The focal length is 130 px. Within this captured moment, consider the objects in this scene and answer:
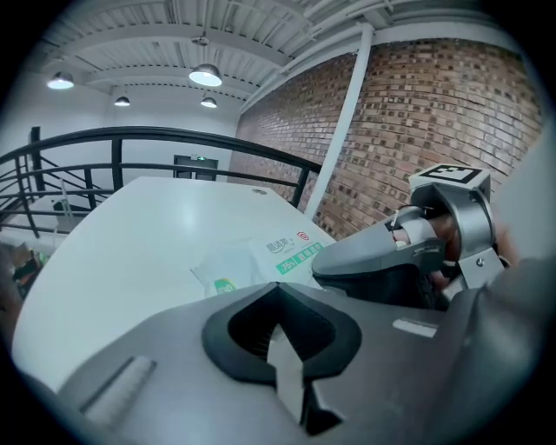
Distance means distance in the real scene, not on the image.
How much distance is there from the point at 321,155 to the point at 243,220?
120.3cm

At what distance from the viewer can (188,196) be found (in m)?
0.343

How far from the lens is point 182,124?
3671 mm

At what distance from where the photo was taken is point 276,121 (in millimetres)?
1972

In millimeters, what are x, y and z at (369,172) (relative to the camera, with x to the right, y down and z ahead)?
(650, -337, 800)

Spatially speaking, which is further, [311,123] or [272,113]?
[272,113]

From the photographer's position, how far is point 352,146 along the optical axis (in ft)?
2.946

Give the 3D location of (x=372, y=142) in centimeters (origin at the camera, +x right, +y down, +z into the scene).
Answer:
(68.1, -56.5, 75.4)

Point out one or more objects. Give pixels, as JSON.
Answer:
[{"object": "thin white strip", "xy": [287, 378]}, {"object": "pack", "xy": [261, 259]}]

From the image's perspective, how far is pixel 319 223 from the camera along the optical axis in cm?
122.1

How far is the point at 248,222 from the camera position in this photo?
0.314 meters

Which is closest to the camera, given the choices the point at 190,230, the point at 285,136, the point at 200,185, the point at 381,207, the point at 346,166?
the point at 190,230

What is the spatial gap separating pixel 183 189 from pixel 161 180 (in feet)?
0.485

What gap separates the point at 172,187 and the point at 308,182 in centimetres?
121.4

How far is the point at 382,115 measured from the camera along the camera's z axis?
2.120ft

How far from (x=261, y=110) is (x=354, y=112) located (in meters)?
2.676

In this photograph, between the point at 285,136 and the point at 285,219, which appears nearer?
the point at 285,219

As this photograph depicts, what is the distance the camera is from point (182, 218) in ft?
0.810
